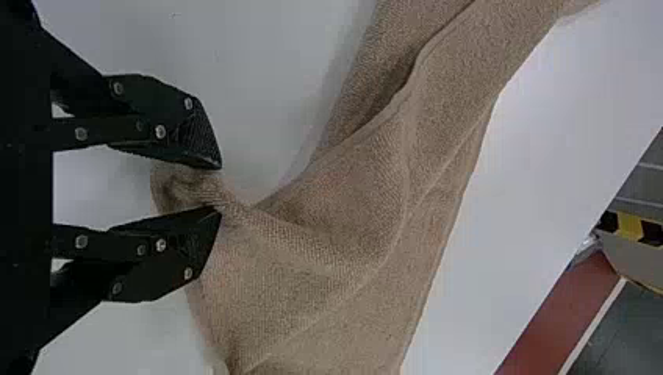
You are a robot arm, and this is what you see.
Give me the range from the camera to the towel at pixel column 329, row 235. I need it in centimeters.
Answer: about 23.0 cm
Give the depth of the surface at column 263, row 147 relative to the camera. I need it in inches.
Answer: about 8.7 in
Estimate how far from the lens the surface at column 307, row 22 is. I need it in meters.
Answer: about 0.214 m
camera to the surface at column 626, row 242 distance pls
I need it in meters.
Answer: about 1.778 m
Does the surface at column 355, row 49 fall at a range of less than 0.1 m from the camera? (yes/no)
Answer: no
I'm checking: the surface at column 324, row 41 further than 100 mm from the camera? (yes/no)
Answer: yes
